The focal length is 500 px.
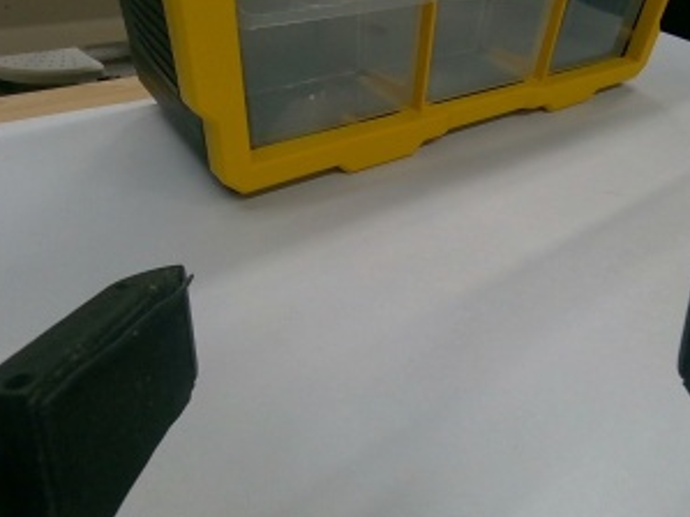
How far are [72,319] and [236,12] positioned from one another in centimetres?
18.2

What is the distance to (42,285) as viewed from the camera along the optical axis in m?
0.229

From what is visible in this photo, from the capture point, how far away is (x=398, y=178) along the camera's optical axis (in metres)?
0.303

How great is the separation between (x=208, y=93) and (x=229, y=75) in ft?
0.041

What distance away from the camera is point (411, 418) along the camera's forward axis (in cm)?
18.1

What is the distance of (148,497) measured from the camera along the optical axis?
0.160m

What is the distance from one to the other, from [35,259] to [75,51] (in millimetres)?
1191

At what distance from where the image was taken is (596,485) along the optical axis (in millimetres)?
162

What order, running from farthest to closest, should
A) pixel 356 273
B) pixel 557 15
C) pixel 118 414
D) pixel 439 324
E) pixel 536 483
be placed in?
pixel 557 15, pixel 356 273, pixel 439 324, pixel 536 483, pixel 118 414

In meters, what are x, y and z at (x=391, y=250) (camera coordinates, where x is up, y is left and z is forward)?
(0.004, -0.024, 0.252)

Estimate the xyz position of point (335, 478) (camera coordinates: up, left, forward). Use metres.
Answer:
(-0.072, 0.003, 0.165)

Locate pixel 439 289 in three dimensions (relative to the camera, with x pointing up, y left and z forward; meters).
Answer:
(-0.014, -0.044, 0.231)

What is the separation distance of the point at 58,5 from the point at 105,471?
135.8cm

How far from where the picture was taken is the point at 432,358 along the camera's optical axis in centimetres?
20.2

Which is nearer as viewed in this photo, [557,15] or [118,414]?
[118,414]

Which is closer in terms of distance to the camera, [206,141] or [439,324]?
[439,324]

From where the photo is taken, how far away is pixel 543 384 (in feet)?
0.632

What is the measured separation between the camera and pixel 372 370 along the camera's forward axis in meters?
0.197

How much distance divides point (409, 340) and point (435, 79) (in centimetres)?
18.6

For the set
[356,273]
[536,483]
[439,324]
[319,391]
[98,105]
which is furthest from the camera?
[98,105]

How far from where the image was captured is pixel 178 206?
0.274 meters

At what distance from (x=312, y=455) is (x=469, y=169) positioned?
209 mm
